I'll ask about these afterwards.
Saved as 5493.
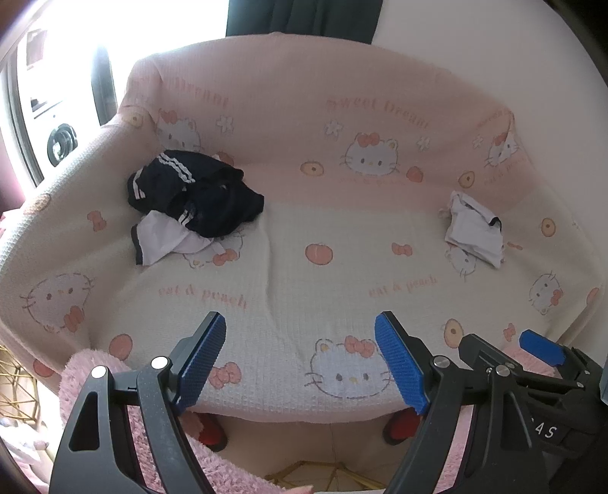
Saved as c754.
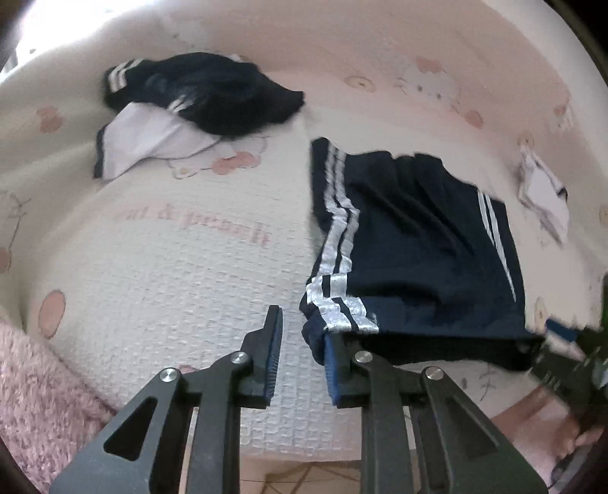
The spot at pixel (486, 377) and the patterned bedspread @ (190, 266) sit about 12 in from each other.
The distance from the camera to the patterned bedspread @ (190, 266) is 7 in.
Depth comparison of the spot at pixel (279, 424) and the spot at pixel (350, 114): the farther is the spot at pixel (350, 114).
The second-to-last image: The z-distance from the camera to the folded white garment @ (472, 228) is 20 in.
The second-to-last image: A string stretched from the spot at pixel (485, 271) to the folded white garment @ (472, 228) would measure 5 in.
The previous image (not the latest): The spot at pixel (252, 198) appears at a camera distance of 20 in.
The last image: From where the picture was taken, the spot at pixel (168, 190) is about 9 in away.
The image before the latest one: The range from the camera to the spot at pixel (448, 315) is 16 in.
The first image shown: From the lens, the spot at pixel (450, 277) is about 18 in away.
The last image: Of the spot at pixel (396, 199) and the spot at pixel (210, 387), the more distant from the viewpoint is the spot at pixel (396, 199).
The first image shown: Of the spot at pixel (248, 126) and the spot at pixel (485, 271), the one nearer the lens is the spot at pixel (485, 271).
